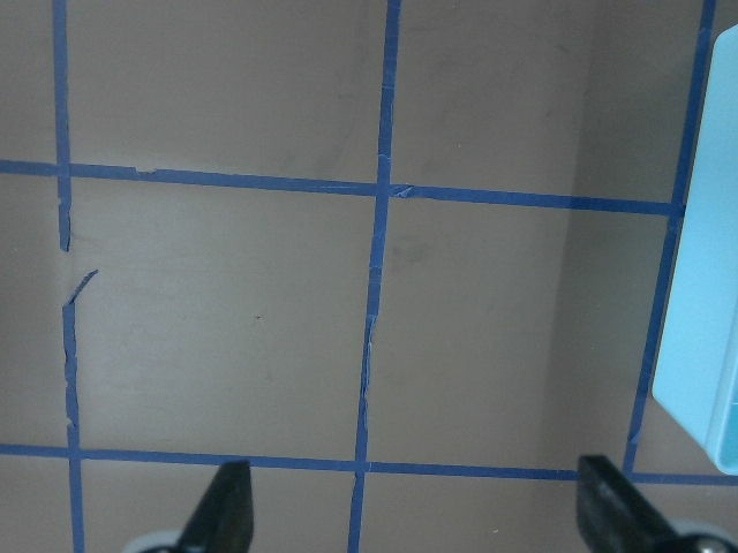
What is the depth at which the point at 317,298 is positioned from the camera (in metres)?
0.439

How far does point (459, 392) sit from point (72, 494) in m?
0.350

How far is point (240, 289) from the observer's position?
0.435 metres

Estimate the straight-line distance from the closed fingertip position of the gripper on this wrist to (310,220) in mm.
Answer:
291

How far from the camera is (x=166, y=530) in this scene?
47.7cm

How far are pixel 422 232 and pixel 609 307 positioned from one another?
17.0 centimetres

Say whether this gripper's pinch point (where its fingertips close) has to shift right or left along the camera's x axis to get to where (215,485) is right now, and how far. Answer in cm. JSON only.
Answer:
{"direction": "left", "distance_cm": 5.0}

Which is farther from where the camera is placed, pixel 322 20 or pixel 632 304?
pixel 632 304

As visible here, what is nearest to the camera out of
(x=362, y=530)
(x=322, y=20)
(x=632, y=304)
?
(x=322, y=20)

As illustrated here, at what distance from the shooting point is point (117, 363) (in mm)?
445

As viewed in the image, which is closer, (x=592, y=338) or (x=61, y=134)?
(x=61, y=134)

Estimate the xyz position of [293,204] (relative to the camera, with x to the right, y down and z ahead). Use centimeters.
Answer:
(-6.1, -5.7, 42.3)

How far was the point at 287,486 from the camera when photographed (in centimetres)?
47.3

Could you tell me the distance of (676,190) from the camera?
431 millimetres

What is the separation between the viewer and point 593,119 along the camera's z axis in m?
0.417

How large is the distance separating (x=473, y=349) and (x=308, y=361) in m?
0.139

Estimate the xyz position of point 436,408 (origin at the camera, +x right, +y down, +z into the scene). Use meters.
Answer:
(0.056, 0.114, 0.462)

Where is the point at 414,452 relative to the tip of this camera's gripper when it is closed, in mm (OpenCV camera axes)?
(26, 96, 310)

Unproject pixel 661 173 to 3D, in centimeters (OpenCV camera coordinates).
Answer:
(23.1, -8.3, 42.8)

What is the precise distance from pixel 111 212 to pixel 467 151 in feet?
0.927

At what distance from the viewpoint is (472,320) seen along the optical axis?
44.7 centimetres

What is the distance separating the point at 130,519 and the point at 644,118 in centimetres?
54.8

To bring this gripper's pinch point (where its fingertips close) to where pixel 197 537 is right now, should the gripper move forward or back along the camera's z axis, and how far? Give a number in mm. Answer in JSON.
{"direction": "back", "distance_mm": 51}

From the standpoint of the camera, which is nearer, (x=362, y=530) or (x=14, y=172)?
(x=14, y=172)

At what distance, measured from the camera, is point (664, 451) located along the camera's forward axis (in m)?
0.477

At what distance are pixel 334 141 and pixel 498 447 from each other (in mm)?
297

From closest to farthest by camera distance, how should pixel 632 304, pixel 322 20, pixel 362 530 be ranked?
pixel 322 20 < pixel 632 304 < pixel 362 530
